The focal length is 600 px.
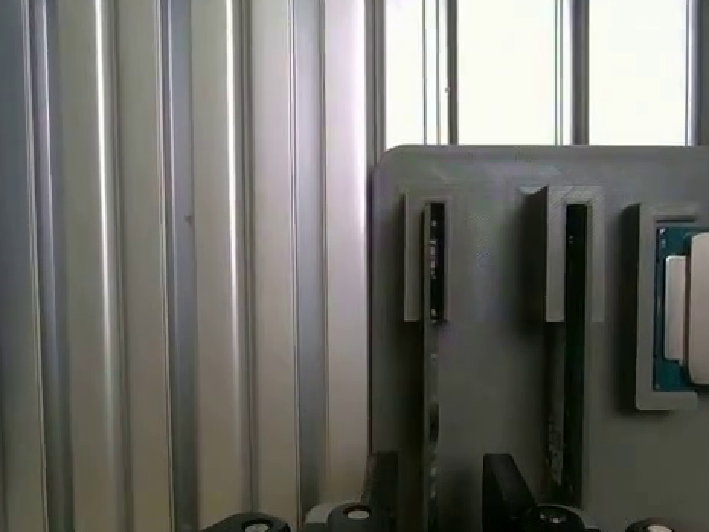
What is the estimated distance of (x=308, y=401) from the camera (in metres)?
0.185

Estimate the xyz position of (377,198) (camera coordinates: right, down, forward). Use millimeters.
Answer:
(7, -20, 180)

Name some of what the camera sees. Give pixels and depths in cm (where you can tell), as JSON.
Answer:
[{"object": "ram", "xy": [433, 345]}, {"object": "grey holder", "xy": [514, 191], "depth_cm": 17.4}]

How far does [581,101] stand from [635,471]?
0.370 ft

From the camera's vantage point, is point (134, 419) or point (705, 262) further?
point (134, 419)

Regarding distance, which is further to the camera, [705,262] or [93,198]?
[93,198]

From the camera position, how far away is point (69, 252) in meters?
0.190

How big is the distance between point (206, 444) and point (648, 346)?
0.134 meters

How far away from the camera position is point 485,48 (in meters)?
0.182

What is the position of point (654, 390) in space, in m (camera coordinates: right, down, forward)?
(0.083, 0.035, 0.160)

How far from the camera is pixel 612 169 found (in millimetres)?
172

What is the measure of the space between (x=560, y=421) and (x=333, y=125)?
0.108m

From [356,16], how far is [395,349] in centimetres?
10.1

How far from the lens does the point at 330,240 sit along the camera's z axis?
18.4cm

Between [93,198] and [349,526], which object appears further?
[93,198]

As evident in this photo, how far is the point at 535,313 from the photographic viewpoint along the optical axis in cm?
17.0

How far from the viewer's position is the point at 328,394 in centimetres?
18.3

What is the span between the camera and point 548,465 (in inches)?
6.64
